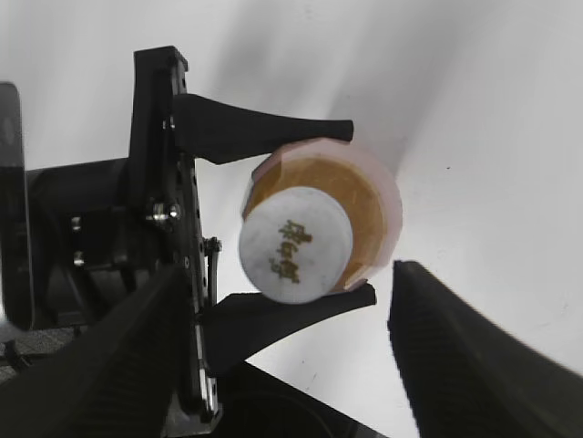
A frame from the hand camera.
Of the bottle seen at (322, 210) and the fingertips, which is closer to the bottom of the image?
The fingertips.
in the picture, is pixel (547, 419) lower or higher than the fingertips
Lower.
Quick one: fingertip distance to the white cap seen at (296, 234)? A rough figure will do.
About 0.02 m.
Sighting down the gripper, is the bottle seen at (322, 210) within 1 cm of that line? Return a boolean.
false
